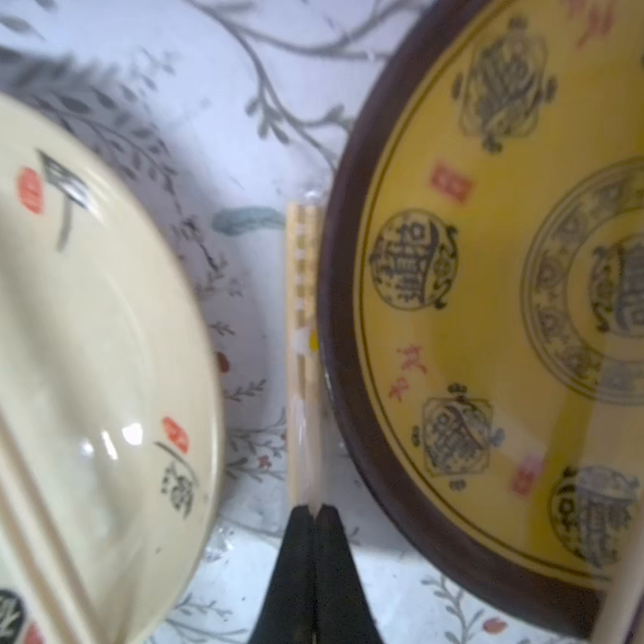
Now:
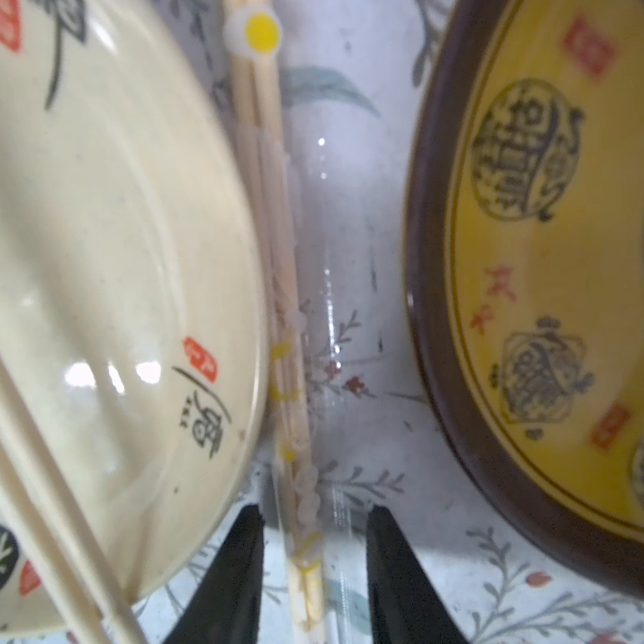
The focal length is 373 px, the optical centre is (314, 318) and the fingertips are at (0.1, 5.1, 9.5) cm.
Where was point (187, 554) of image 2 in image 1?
[166, 608]
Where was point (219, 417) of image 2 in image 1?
[190, 483]
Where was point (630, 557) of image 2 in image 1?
[558, 595]
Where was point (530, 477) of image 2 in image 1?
[458, 525]
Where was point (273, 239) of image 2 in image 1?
[227, 334]
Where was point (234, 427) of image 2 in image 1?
[201, 491]
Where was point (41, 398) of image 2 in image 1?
[48, 474]
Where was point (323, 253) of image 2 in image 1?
[270, 342]
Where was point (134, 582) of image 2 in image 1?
[121, 638]
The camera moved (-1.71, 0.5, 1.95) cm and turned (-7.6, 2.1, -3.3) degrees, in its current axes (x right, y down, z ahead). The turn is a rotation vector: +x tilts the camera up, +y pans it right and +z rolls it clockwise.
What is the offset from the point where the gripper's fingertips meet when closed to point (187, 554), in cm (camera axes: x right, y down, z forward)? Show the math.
In image 1: (166, 608)
Lens distortion: small
With the camera's turn undone = (166, 608) rotated by (7.6, -2.1, 3.3) degrees = (149, 531)
Disparity in x = 149 - 187 = -38 px
Pixels from centre = 149 - 314 = -165 px
Depth = (focal length · move right - pixels from centre · move ahead) / disparity = (373 · (-1.71) - (-165) · 1.95) / (-38) = (-637.83 - (-321.75)) / (-38) = -316.08 / (-38) = 8.3 cm
Right of the camera ≈ -2.8 cm
Down from the camera ≈ 4.9 cm
From the fingertips = (right, down, depth) - fingertips = (-2.8, 4.9, 8.3) - (0.1, 5.1, 9.5) = (-2.9, -0.2, -1.2) cm
Between the fingers? maybe
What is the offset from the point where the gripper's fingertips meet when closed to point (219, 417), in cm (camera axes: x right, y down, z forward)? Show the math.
In image 1: (190, 483)
Lens distortion: small
With the camera's turn undone = (190, 483) rotated by (7.6, -2.1, 3.3) degrees = (173, 421)
Disparity in x = 173 - 219 = -46 px
Pixels from centre = 173 - 314 = -141 px
Depth = (focal length · move right - pixels from centre · move ahead) / disparity = (373 · (-1.71) - (-141) · 1.95) / (-46) = (-637.83 - (-274.95)) / (-46) = -362.88 / (-46) = 7.9 cm
Right of the camera = (x - centre x) · depth / focal length = (219 - 314) · 7.9 / 373 = -2.0 cm
Down from the camera = (y - centre y) · depth / focal length = (417 - 318) · 7.9 / 373 = 2.1 cm
From the fingertips = (right, down, depth) - fingertips = (-2.0, 2.1, 7.9) - (0.1, 5.1, 9.5) = (-2.1, -3.0, -1.6) cm
Between the fingers? no
